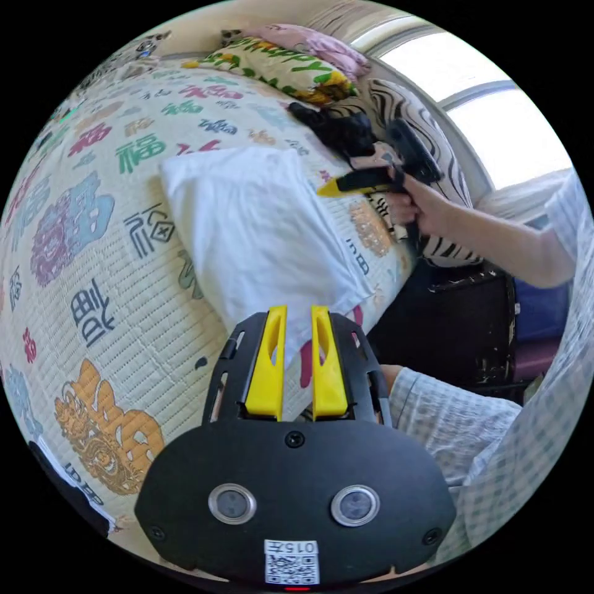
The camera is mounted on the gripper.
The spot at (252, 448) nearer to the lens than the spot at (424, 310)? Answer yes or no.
Yes

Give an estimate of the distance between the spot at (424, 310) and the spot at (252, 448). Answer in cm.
About 85.8 centimeters

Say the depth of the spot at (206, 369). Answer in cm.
About 20.2 centimeters

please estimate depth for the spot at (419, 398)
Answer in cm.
About 28.4 centimeters

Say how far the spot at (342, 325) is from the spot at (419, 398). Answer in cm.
About 34.7 centimeters

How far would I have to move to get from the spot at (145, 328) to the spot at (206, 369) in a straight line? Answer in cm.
About 9.6 centimeters

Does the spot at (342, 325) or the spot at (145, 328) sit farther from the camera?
The spot at (145, 328)

